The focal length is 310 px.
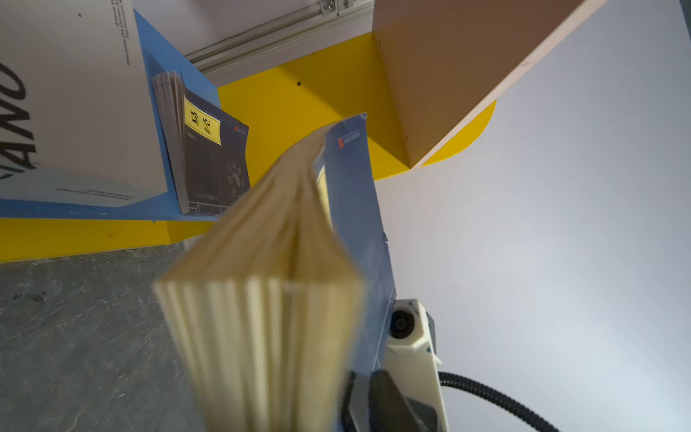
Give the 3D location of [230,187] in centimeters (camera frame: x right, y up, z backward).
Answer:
(-15.0, 3.4, -39.2)

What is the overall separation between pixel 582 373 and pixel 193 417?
642mm

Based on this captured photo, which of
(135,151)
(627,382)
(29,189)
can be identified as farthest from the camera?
(627,382)

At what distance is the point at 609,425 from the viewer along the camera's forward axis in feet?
1.905

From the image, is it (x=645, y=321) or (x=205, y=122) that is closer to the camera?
(x=205, y=122)

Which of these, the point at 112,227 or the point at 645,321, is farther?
the point at 645,321

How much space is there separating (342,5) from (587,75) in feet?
1.502

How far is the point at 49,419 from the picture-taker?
24.7cm

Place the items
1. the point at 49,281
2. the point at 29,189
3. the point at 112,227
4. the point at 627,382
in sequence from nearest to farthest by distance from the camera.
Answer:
the point at 29,189, the point at 49,281, the point at 112,227, the point at 627,382

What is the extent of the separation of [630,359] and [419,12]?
647 millimetres

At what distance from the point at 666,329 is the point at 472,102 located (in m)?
0.629

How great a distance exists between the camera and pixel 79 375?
0.283 metres

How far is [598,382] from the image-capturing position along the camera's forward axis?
1.919ft

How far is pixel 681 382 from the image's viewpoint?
580 mm

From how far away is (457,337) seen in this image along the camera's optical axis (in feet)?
1.960

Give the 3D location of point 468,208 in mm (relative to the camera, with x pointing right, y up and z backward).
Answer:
(224, 13, -607)

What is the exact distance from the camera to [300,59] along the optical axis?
0.468 meters

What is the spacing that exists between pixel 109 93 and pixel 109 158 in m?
0.038

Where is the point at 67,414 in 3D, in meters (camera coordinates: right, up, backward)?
(-0.256, -0.170, -0.263)

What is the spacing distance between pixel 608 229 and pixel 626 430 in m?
0.314

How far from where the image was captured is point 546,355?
590 mm

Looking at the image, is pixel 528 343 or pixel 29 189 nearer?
pixel 29 189

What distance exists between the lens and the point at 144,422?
1.144 feet
